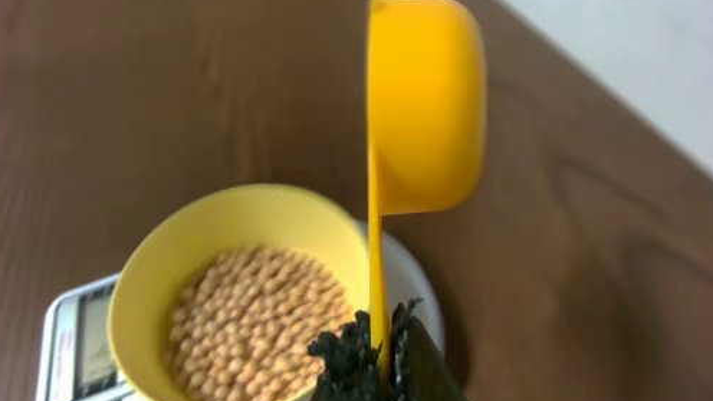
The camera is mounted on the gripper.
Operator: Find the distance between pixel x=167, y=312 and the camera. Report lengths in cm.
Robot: 24.2
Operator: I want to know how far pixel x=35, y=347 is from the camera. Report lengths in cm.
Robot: 28.8
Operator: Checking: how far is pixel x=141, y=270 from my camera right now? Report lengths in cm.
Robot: 23.1
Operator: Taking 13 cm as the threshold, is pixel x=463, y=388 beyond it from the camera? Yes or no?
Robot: yes
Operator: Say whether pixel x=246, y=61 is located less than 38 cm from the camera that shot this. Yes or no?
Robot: no
